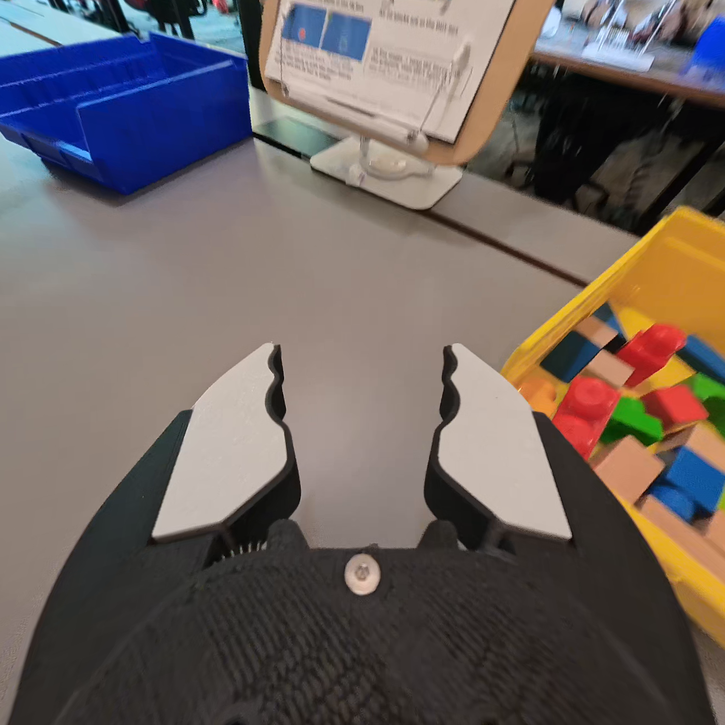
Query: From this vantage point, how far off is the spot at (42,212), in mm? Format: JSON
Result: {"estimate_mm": 386}
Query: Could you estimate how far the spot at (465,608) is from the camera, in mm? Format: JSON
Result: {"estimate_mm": 46}
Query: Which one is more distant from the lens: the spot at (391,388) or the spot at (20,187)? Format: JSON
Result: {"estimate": "spot at (20,187)"}
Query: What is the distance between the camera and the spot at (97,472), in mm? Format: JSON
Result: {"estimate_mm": 223}
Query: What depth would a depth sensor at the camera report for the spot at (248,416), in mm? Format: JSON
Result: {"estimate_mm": 87}
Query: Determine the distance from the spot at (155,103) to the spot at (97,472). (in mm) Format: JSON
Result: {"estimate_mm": 452}
